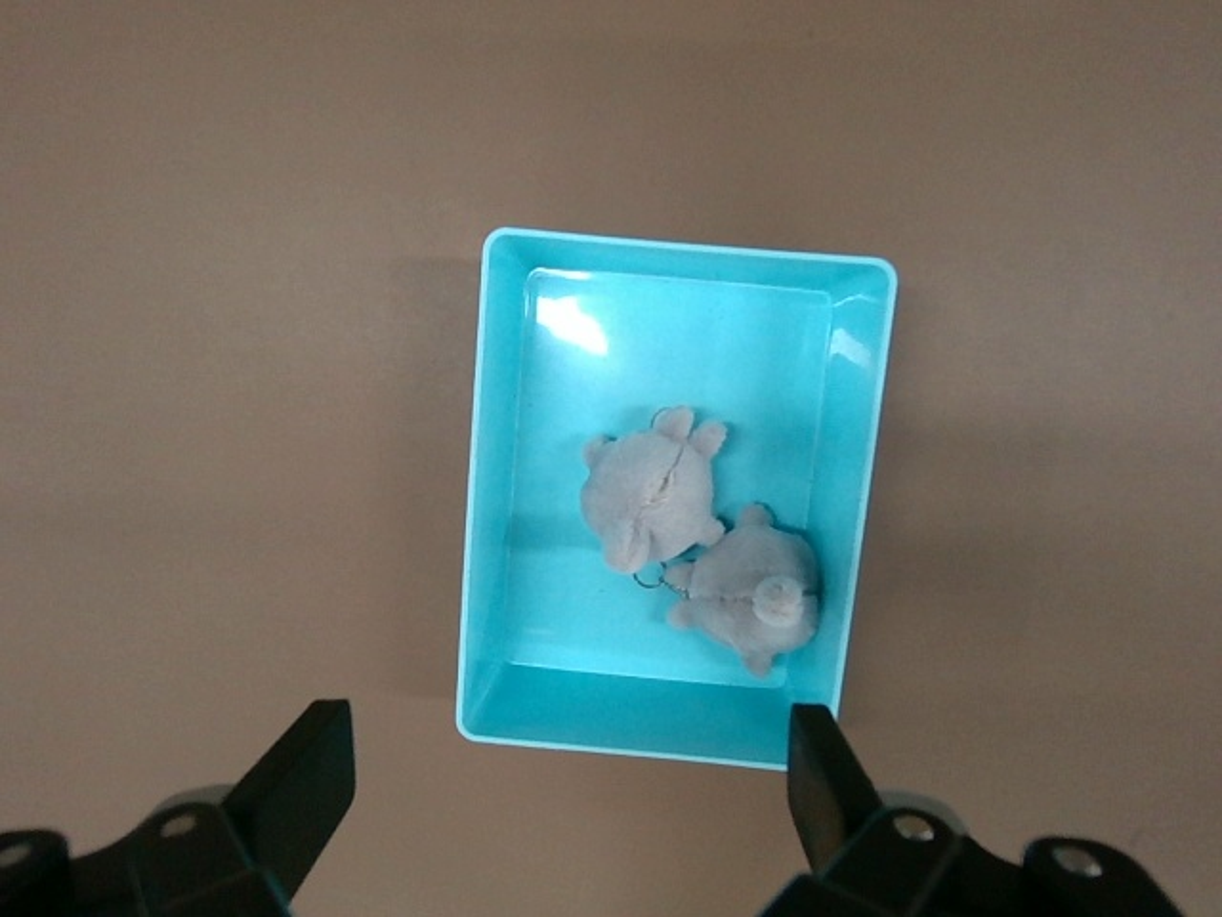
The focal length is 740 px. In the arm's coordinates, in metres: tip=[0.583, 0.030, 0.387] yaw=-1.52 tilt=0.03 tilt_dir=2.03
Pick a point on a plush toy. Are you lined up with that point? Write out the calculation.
Plush toy: pixel (646, 495)
Spot straight below the gripper: (617, 509)
Gap right in the picture ~ 0.020 m
Gap up in the picture ~ 0.010 m
Picture right, in the arm's axes = (cos(yaw), sin(yaw)) = (cos(-1.52), sin(-1.52)) = (0.051, -0.999)
Picture up, in the arm's axes = (-sin(yaw), cos(yaw)) = (0.999, 0.051)
Move = gap right * picture right + gap up * picture up = 0.020 * (0.051, -0.999) + 0.010 * (0.999, 0.051) = (0.011, -0.019) m
New position = tip + move = (0.583, 0.030) + (0.011, -0.019) = (0.594, 0.011) m
Length of the move = sqrt(0.011**2 + (-0.019)**2) = 0.022 m
Lined up (within 0.02 m)? 0.022 >= 0.02, so no
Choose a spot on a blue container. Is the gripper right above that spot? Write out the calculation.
Blue container: pixel (604, 333)
Spot straight below the gripper: (617, 509)
Gap right in the picture ~ -0.009 m
Gap up in the picture ~ 0.121 m
Picture right, in the arm's axes = (cos(yaw), sin(yaw)) = (cos(-1.52), sin(-1.52)) = (0.051, -0.999)
Picture up, in the arm's axes = (-sin(yaw), cos(yaw)) = (0.999, 0.051)
Move = gap right * picture right + gap up * picture up = -0.009 * (0.051, -0.999) + 0.121 * (0.999, 0.051) = (0.120, 0.015) m
New position = tip + move = (0.583, 0.030) + (0.120, 0.015) = (0.703, 0.045) m
Length of the move = sqrt(0.120**2 + 0.015**2) = 0.121 m
Lined up (within 0.02 m)? 0.121 >= 0.02, so no
